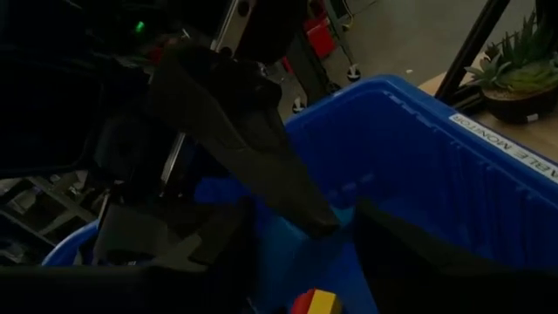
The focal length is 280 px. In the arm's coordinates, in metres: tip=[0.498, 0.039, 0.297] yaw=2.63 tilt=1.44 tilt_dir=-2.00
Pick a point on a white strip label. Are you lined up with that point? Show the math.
White strip label: at (529, 158)
Going straight down, the gripper lands at: (307, 208)
Error right in the image ≈ 0.113 m
Error up in the image ≈ 0.062 m
Image right, in the arm's axes = (cos(yaw), sin(yaw)) = (cos(2.63), sin(2.63)) = (-0.872, 0.490)
Image up, in the arm's axes = (-sin(yaw), cos(yaw)) = (-0.490, -0.872)
Move = error right × image right + error up × image up = 0.113 × (-0.872, 0.490) + 0.062 × (-0.490, -0.872) = (-0.129, 0.001) m
New position = tip + move = (0.498, 0.039) + (-0.129, 0.001) = (0.369, 0.040) m
Length of the move = √((-0.129)² + 0.001²) = 0.129 m
Lined up (within 0.02 m)? 0.129 ≥ 0.02, so no
